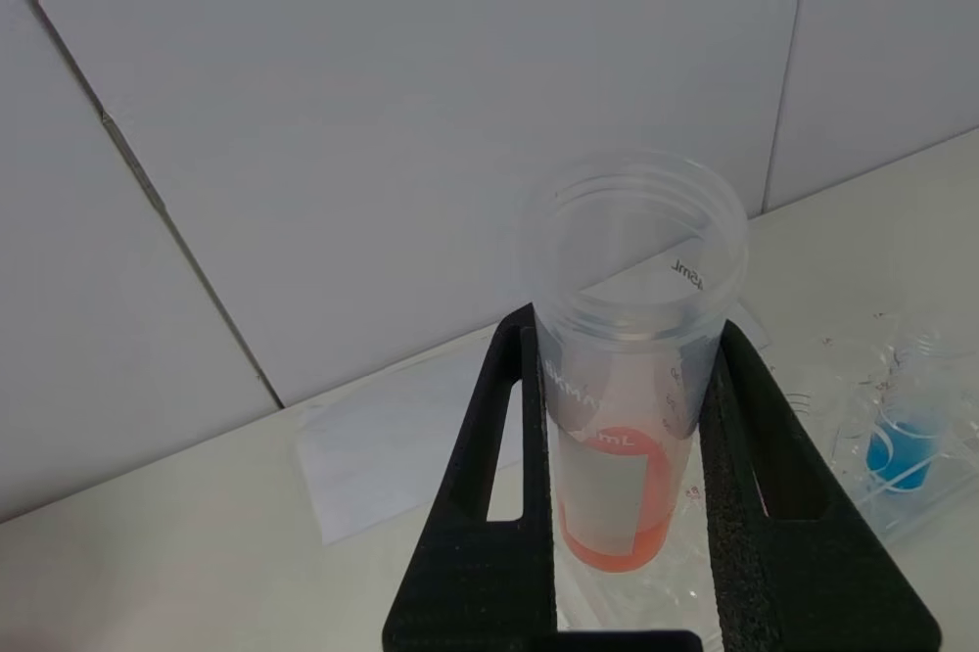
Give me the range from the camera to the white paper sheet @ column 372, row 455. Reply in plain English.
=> 14.8 in from the camera.
